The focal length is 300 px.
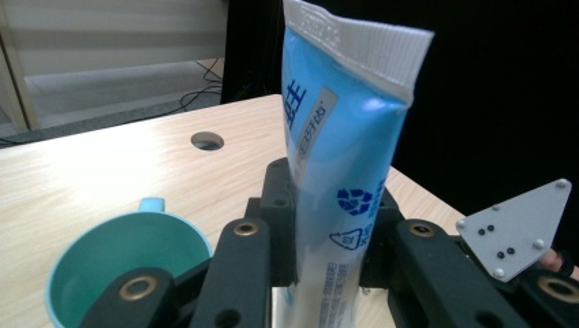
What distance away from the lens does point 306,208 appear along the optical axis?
72 mm

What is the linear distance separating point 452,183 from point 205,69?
1.77 m

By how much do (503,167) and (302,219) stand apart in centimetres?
98.8

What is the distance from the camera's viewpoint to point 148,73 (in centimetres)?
183.2

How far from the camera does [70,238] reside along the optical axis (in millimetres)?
279

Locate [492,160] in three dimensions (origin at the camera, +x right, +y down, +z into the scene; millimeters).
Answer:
(596, -11, 866)

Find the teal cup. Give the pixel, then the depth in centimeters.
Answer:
(108, 263), 19.7 centimeters

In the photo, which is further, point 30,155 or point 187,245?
point 30,155

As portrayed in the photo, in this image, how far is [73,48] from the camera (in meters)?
1.21

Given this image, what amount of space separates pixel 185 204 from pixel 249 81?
1308 millimetres

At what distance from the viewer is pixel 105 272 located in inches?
7.78

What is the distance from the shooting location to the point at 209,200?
1.192 ft

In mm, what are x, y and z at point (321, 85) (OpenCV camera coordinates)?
(7, -17, 65)

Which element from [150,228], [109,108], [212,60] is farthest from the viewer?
[212,60]

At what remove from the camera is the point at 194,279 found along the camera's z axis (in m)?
0.07

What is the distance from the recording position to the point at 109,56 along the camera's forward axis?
4.399 feet

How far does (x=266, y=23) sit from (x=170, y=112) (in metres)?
0.74

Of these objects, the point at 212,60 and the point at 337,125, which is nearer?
the point at 337,125
